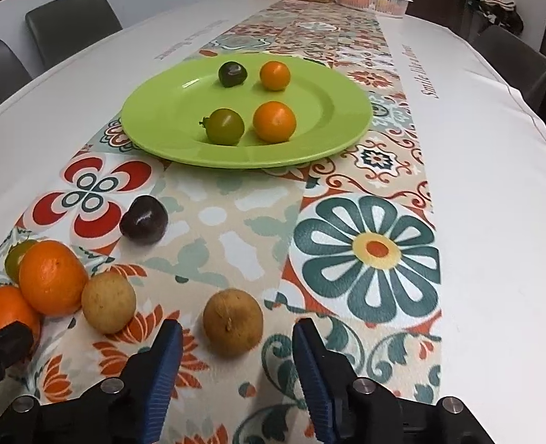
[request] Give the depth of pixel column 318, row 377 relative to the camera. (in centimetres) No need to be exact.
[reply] 8
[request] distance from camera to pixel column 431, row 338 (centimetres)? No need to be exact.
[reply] 14
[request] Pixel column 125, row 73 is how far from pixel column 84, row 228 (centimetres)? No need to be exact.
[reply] 29
